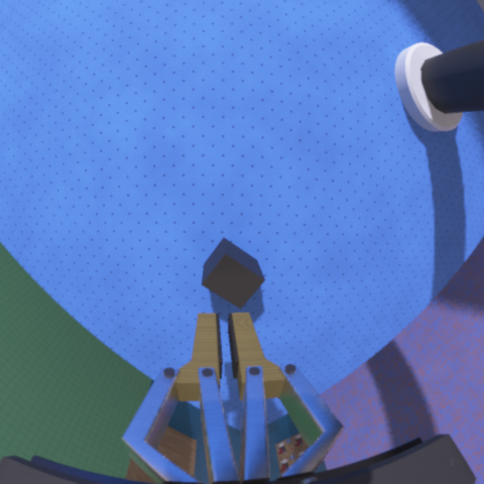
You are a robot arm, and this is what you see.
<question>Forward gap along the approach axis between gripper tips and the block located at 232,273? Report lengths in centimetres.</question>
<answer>~4.5 cm</answer>
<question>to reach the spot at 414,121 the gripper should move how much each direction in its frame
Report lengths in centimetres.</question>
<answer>right by 19.0 cm; up by 14.1 cm; forward by 8.2 cm</answer>
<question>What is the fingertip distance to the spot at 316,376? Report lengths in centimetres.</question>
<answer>~20.7 cm</answer>
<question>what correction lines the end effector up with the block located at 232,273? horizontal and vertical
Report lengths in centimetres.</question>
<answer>right by 0.9 cm; up by 0.8 cm</answer>
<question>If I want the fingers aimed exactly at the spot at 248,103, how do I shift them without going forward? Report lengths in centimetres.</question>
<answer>right by 2.4 cm; up by 13.2 cm</answer>
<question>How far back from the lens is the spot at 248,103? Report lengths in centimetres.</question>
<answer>~18.2 cm</answer>
